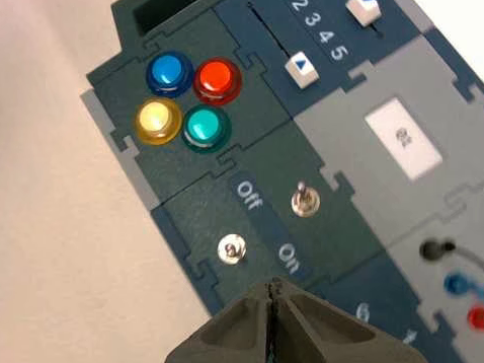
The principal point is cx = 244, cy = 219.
<question>Estimate where the metal toggle switch is relative to the camera in 3D, returning x, y, z in cm with axes x right, y up, z forward.</question>
<answer>[3.8, 1.1, 26.8]</answer>
<question>What are the camera-frame x, y, z coordinates of the white slider, in cm? The axes are x right, y up, z forward.</question>
<answer>[3.6, 9.2, 26.8]</answer>
